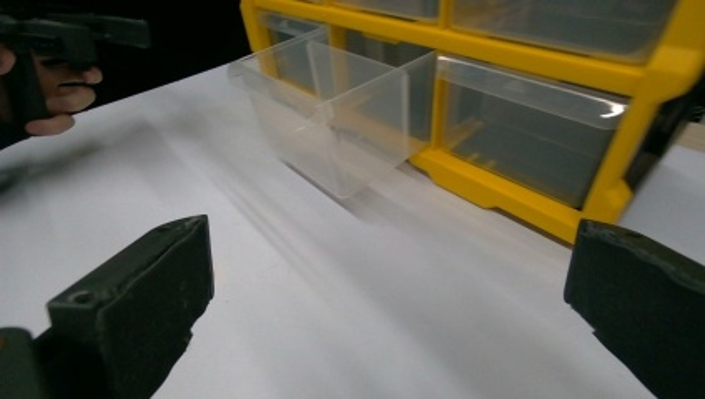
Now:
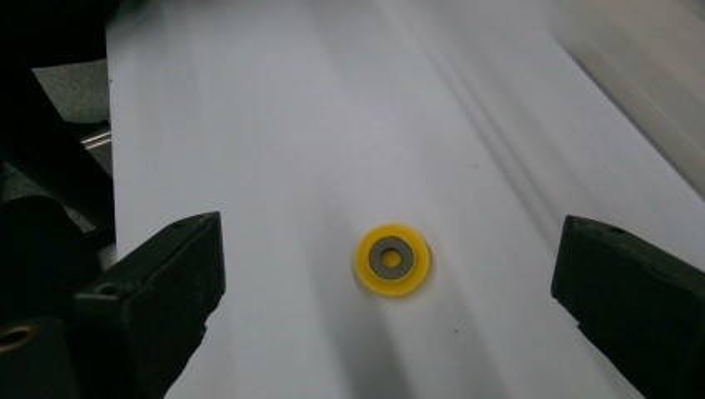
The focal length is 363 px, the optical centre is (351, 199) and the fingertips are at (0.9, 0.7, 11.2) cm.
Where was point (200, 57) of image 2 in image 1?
[55, 209]
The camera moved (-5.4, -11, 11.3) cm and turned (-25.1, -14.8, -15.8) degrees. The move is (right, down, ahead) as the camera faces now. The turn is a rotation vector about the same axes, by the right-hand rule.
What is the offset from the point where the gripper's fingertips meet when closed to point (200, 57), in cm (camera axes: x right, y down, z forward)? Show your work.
Same point in image 1: (55, 209)
Lens distortion: small
With the camera's turn undone = (55, 209) rotated by (25.1, 14.8, 15.8) degrees = (190, -15)
Parallax in y = -15 - 57 = -72 px
Pixels from centre = -15 - 199 = -214 px
Depth = (focal length * move down - pixels from centre * move ahead) / parallax = (363 * (-11) - (-214) * 11.3) / (-72) = (-3993 - (-2418.2)) / (-72) = -1574.8 / (-72) = 21.9 cm
Right of the camera ≈ -9.2 cm
Down from the camera ≈ -8.6 cm
Offset = (right, down, depth) - fingertips = (-9.2, -8.6, 21.9) - (0.9, 0.7, 11.2) = (-10.1, -9.3, 10.7) cm
Would closing now pinch that exact spot? no
